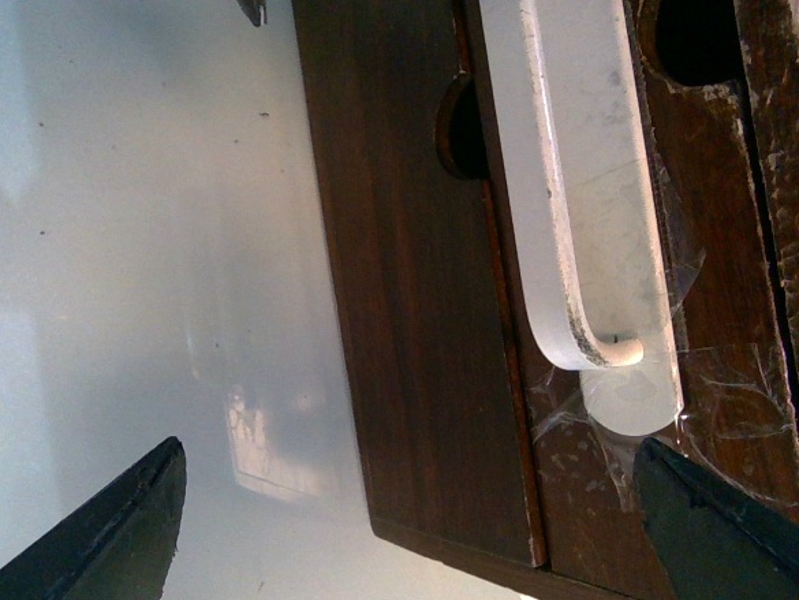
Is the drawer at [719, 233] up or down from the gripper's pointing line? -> up
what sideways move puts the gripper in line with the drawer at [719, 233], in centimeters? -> right 8.1
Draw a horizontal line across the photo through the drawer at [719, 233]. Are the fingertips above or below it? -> below
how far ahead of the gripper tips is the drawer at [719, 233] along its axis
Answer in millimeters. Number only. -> 54
